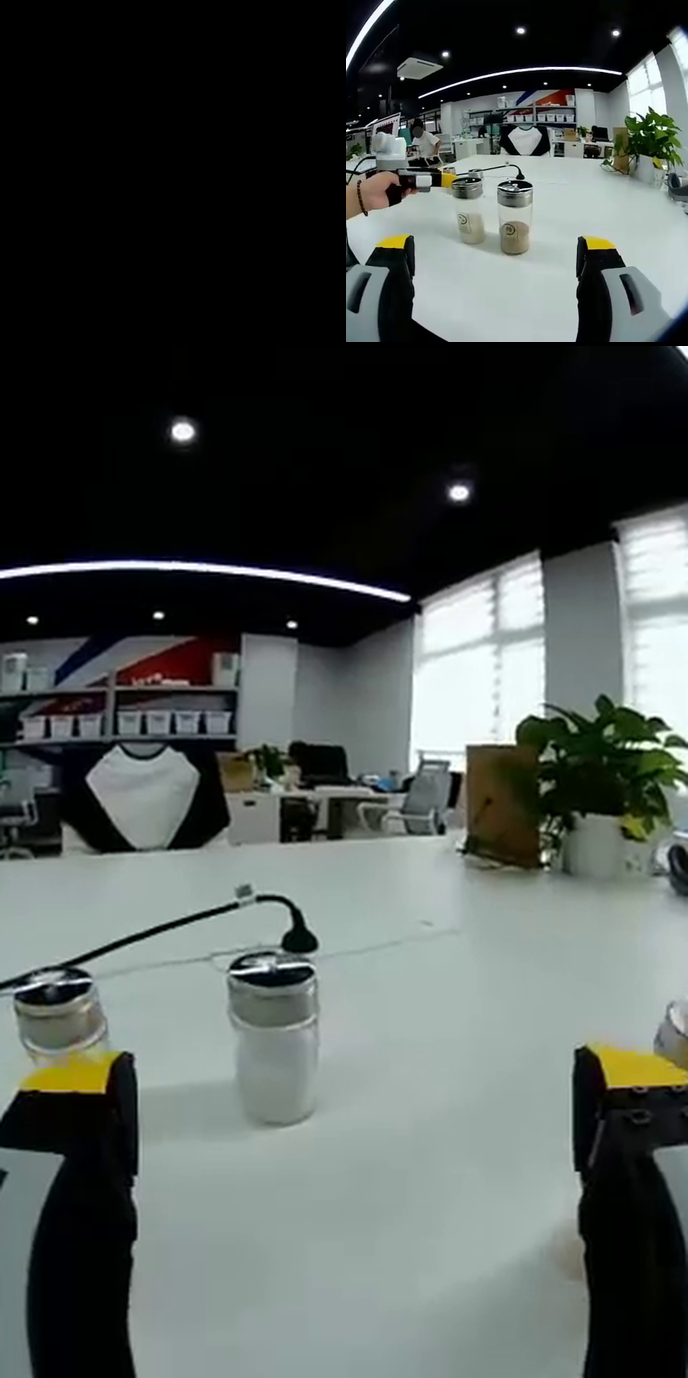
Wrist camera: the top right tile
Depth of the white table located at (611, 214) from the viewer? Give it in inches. 13.2 in.
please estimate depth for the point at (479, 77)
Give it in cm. The depth is 350.1 cm.
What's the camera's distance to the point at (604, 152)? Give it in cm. Estimated at 346.3 cm.
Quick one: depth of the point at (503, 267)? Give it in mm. About 202 mm from the camera.
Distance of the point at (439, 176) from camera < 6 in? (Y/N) N
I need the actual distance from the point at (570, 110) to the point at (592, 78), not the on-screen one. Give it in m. My estimate is 1.485 m.
